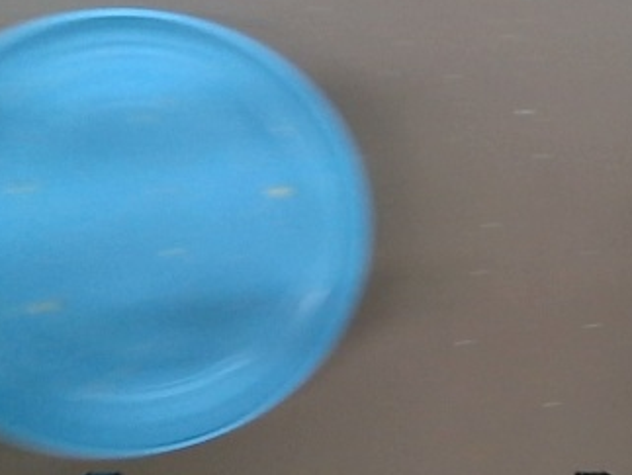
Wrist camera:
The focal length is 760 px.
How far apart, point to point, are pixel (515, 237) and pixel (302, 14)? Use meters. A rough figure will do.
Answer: 0.17
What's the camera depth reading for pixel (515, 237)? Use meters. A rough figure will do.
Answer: 0.41
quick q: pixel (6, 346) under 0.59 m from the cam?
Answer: Yes.
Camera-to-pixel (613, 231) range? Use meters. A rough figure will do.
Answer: 0.43
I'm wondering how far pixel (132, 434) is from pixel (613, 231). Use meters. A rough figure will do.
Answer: 0.28
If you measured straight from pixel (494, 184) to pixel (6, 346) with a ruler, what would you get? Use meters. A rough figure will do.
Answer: 0.25
